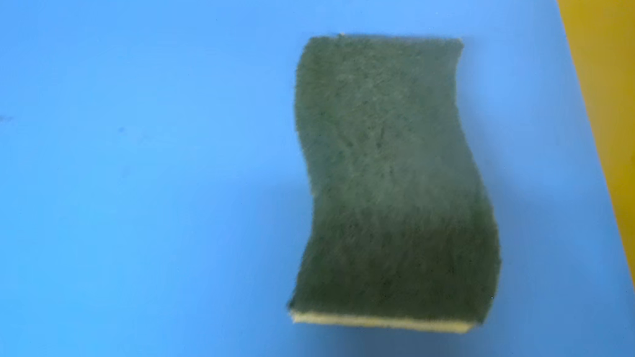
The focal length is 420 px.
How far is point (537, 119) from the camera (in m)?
0.19
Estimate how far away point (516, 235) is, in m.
0.17
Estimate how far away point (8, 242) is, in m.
0.17
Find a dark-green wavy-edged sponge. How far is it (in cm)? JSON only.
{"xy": [402, 251], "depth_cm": 14.0}
